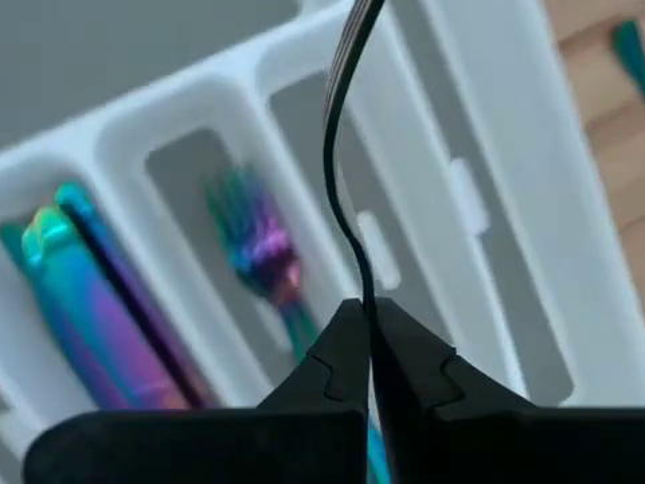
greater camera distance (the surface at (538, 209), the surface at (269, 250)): The surface at (538, 209).
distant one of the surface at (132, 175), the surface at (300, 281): The surface at (300, 281).
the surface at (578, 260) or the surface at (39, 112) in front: The surface at (39, 112).
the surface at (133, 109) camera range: 17.8 centimetres.
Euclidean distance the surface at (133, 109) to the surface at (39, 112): 3.4 centimetres.
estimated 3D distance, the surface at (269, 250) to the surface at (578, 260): 16.7 centimetres.
